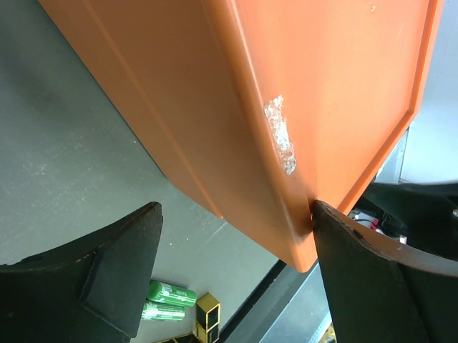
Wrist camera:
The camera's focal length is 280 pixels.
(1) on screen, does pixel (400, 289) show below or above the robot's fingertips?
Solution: Below
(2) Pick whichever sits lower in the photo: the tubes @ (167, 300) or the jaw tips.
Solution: The tubes @ (167, 300)
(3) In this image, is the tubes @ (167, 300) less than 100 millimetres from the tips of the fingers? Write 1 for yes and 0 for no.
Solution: 0
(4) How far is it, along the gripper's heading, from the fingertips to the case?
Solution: 6 millimetres
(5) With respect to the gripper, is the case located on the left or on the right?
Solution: Left
